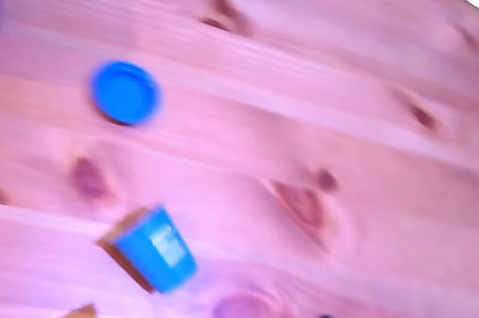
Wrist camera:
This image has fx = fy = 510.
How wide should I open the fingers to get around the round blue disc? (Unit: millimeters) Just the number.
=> 37
